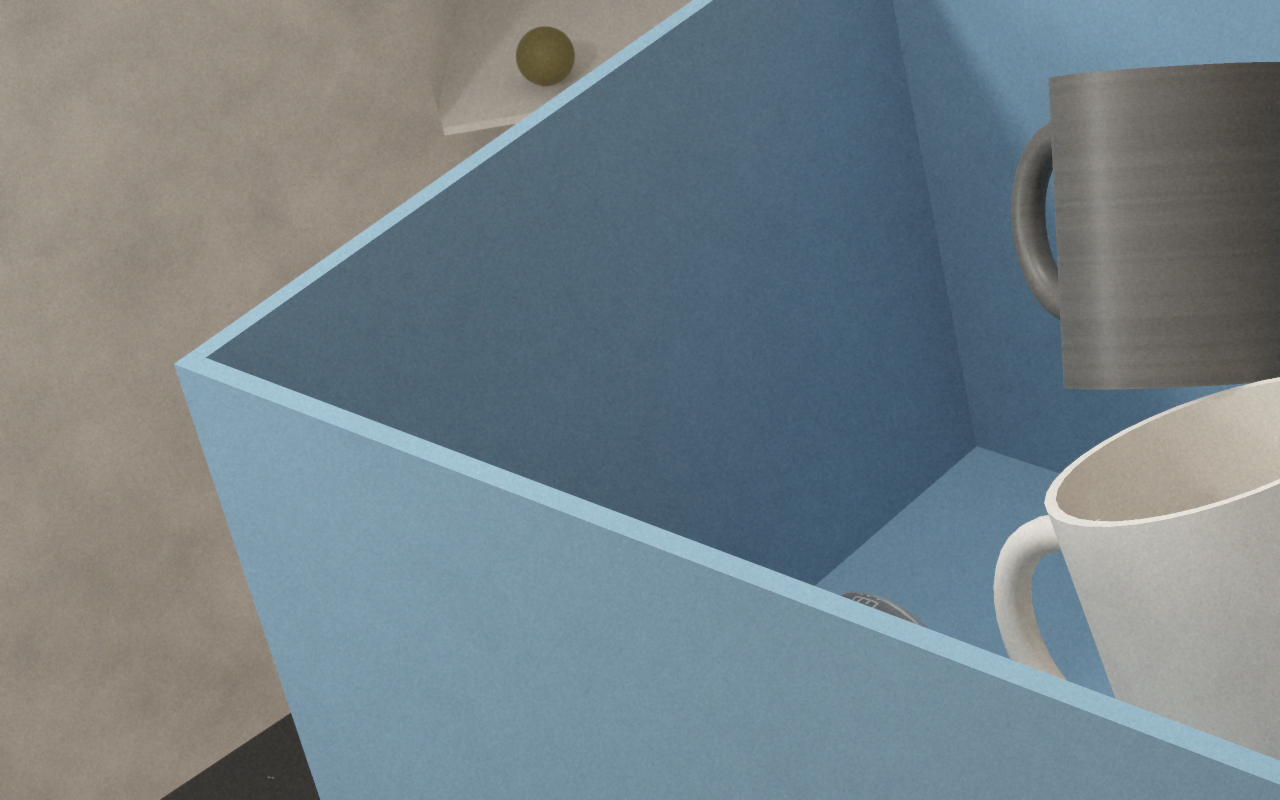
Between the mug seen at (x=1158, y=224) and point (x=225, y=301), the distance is 70.4 centimetres.
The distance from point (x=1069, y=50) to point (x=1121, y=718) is 38.0 centimetres.
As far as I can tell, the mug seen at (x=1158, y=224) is 90.7 centimetres from the camera.
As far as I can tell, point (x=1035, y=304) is 115.6 centimetres from the camera.
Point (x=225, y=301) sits 153.5 centimetres from the camera.
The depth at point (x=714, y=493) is 112.0 centimetres.
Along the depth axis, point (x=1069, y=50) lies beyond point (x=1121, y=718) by 33.6 centimetres.
